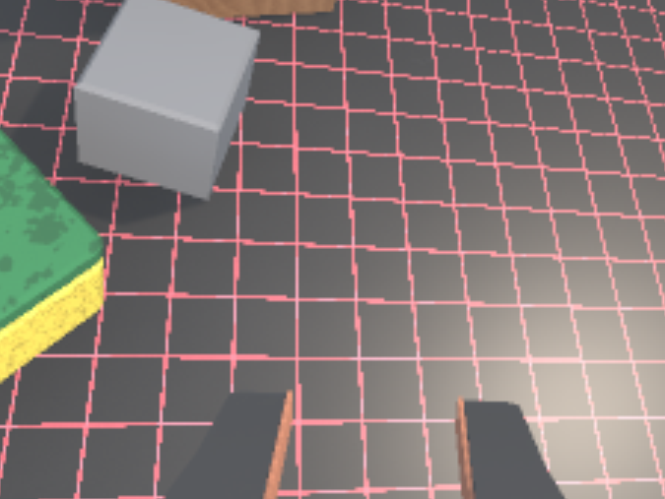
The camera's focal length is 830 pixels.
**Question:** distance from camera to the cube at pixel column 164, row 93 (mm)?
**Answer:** approximately 175 mm

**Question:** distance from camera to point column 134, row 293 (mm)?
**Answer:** approximately 187 mm

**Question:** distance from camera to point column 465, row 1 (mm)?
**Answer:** approximately 250 mm

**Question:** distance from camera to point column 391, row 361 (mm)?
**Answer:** approximately 192 mm

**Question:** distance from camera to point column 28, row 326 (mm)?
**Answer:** approximately 162 mm

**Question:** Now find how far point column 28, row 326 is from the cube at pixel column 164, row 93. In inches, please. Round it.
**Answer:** approximately 2 in

